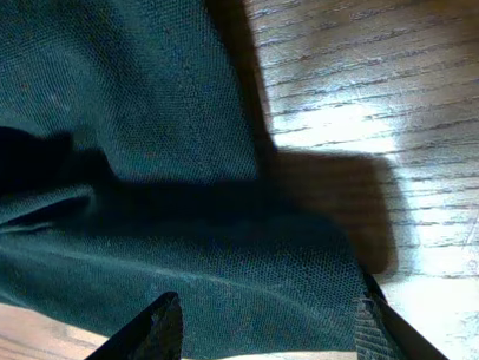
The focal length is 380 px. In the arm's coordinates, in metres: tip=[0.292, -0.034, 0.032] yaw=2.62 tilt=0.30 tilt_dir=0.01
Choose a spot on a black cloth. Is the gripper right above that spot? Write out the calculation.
Black cloth: pixel (87, 202)
Going straight down, the gripper lands at: (295, 238)
Offset right in the image: about -0.084 m
Offset up in the image: about -0.008 m (measured parallel to the ground, though from here the point appears above the landing spot)
Image right, in the arm's axes = (cos(yaw), sin(yaw)) = (cos(2.62), sin(2.62)) = (-0.867, 0.498)
Image up, in the arm's axes = (-sin(yaw), cos(yaw)) = (-0.498, -0.867)
Move = offset right * image right + offset up * image up = -0.084 * (-0.867, 0.498) + (-0.008) * (-0.498, -0.867) = (0.077, -0.035) m
New position = tip + move = (0.292, -0.034) + (0.077, -0.035) = (0.369, -0.069) m
Length of the move = sqrt(0.077^2 + (-0.035)^2) = 0.085 m
Lined up (within 0.02 m)? 0.085 >= 0.02, so no
